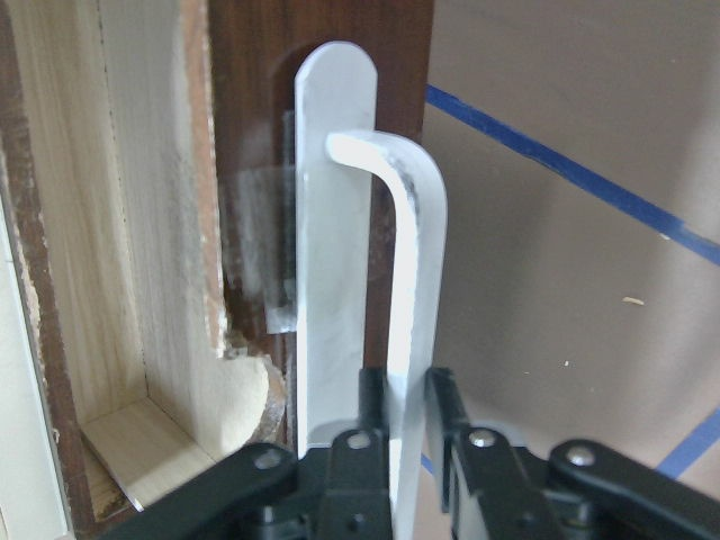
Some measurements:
- Is the surface at (68, 104) located more distant from the camera compared to the handle seen at (419, 259)?
- yes
- Estimate the distance from the camera to the surface at (33, 479). Answer in centimeters. Roughly is fine. Spell it out.
- twenty-seven centimetres
- Tell me if the surface at (403, 443) is nearer to the camera than 20 centimetres.
- yes
- From where this photo was taken, how far away is the surface at (132, 70) (centimeters)? Roughly is fine. Spell it out.
- twenty-six centimetres
